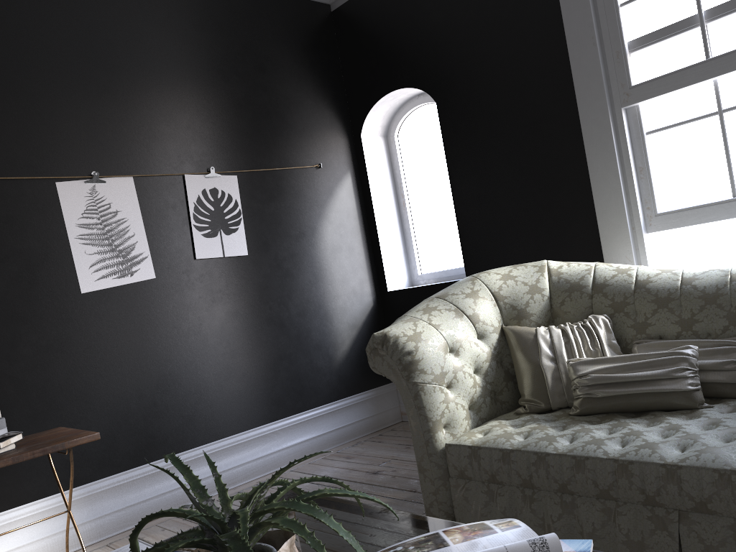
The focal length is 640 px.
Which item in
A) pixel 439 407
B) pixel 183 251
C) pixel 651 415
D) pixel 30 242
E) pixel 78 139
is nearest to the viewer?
pixel 651 415

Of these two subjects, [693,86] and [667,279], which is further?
[693,86]

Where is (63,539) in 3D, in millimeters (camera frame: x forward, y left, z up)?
(3468, 1656, -1364)

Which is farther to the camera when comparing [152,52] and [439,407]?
[152,52]

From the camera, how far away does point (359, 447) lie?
468cm

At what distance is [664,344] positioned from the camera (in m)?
2.87

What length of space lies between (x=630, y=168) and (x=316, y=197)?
2.35 m

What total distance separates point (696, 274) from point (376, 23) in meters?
3.18

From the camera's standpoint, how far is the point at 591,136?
370 cm

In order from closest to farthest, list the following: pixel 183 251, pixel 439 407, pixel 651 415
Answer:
pixel 651 415 → pixel 439 407 → pixel 183 251

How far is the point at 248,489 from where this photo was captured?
411cm

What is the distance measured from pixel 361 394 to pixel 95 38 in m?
3.10

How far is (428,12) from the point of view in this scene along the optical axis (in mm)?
4603

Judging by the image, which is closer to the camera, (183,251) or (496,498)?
(496,498)

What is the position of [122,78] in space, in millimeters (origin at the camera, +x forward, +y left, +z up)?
(4028, 1551, 1328)

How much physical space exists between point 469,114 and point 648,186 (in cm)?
139

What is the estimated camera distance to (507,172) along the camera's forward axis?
4.30 meters

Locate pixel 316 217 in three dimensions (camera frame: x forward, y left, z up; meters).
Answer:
(4.96, 0.40, 0.56)

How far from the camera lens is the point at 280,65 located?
4.89 m

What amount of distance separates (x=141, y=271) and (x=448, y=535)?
3202 mm

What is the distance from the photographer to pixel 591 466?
90.3 inches

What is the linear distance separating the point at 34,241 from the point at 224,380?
1.45m

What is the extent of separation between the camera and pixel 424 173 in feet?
17.3
